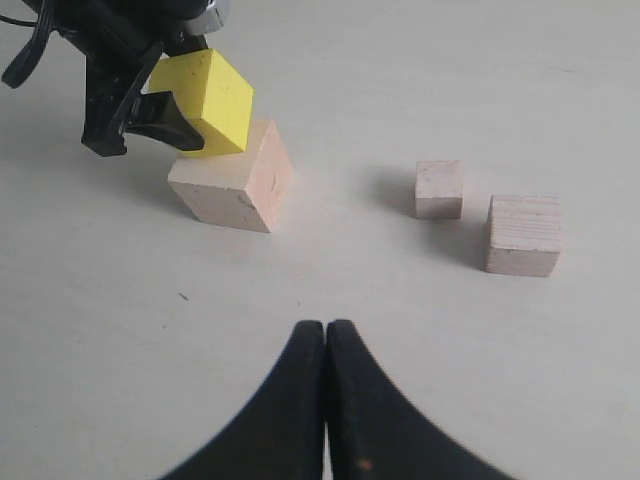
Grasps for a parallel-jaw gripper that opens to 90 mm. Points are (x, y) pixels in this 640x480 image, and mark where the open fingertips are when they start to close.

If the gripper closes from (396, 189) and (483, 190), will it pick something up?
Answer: Yes

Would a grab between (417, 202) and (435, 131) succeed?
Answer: No

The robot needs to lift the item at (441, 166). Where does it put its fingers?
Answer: [[405, 196], [473, 196]]

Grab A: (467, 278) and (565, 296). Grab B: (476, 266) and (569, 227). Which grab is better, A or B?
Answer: B

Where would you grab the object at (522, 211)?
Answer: [[474, 236], [567, 243]]

